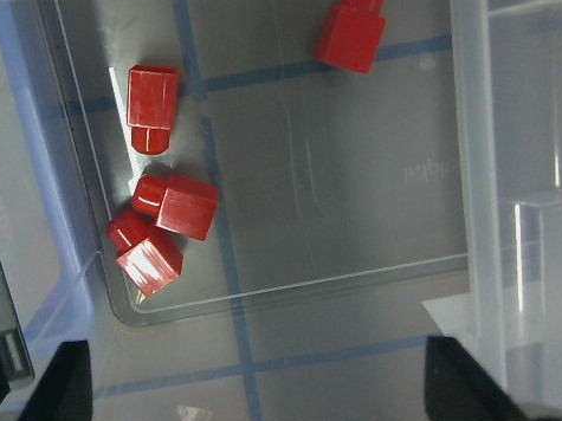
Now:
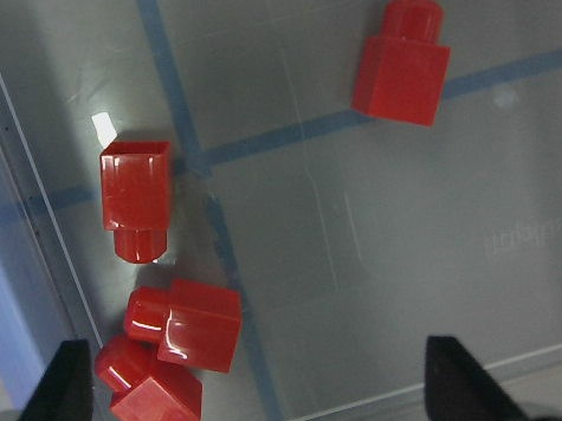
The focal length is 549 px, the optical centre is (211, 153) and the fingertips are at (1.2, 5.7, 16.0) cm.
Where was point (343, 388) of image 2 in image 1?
[289, 271]
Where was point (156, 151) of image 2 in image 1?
[169, 72]
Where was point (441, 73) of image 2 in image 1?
[378, 37]
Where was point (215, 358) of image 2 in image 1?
[196, 229]
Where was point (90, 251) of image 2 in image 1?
[110, 147]
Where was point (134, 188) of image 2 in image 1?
[151, 96]
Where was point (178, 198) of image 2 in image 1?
[180, 114]
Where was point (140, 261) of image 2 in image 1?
[148, 153]
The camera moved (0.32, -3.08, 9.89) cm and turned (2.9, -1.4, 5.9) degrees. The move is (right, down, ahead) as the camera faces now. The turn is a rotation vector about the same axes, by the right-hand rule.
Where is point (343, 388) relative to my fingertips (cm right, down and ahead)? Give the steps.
In image 1: (289, 271)
Lens distortion: small
Without the rotation = (289, 271) rotated by (-2.9, 1.4, -5.9) degrees = (317, 291)
Parallax in y = 291 − 388 = -97 px
Pixels from centre = 291 − 153 = 138 px
Depth = (focal length × move down − pixels from centre × move ahead) ÷ parallax = (549 × (-3.08) − 138 × 9.89) ÷ (-97) = (-1690.92 − 1364.82) ÷ (-97) = -3055.74 ÷ (-97) = 31.5 cm
Right of the camera = (x − centre x) × depth ÷ focal length = (343 − 211) × 31.5 ÷ 549 = 7.6 cm
Down from the camera = (y − centre y) × depth ÷ focal length = (388 − 153) × 31.5 ÷ 549 = 13.5 cm
Offset = (right, down, depth) − fingertips = (7.6, 13.5, 31.5) − (1.2, 5.7, 16.0) = (6.4, 7.8, 15.5) cm
Between the fingers? no
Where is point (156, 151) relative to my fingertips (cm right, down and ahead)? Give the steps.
In image 1: (169, 72)
Lens distortion: small
Without the rotation = (169, 72) rotated by (-2.9, 1.4, -5.9) degrees = (176, 104)
Parallax in y = 104 − 151 = -47 px
Pixels from centre = 104 − 153 = -49 px
Depth = (focal length × move down − pixels from centre × move ahead) ÷ parallax = (549 × (-3.08) − (-49) × 9.89) ÷ (-47) = (-1690.92 − (-484.61)) ÷ (-47) = -1206.31 ÷ (-47) = 25.7 cm
Right of the camera = (x − centre x) × depth ÷ focal length = (156 − 211) × 25.7 ÷ 549 = -2.6 cm
Down from the camera = (y − centre y) × depth ÷ focal length = (151 − 153) × 25.7 ÷ 549 = -0.1 cm
Offset = (right, down, depth) − fingertips = (-2.6, -0.1, 25.7) − (1.2, 5.7, 16.0) = (-3.8, -5.8, 9.7) cm
Between the fingers? no
